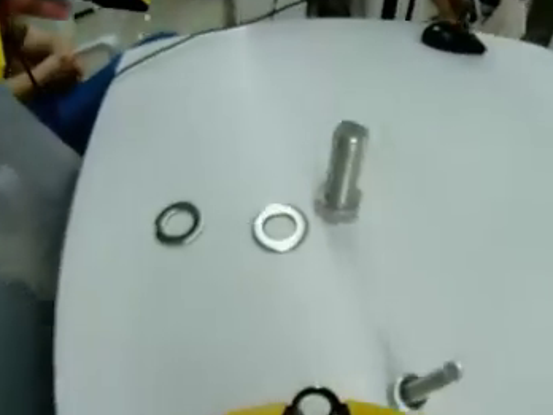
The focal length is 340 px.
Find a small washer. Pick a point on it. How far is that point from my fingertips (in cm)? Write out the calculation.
Where the fingertips would meet: pixel (312, 410), depth ≈ 12.5 cm
Small washer: pixel (275, 210), depth ≈ 22.4 cm
Ahead = object depth − fingertip depth = 22.4 − 12.5 = 9.9 cm
Right of the fingertips ≈ -2.2 cm
Down from the fingertips ≈ -9.2 cm
Straight-line distance = √(ahead² + right² + down²) = √(9.9² + (-2.2)² + (-9.2)²) = 13.7 cm
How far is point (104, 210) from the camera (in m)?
0.225
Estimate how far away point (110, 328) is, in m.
0.179
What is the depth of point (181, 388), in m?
0.164
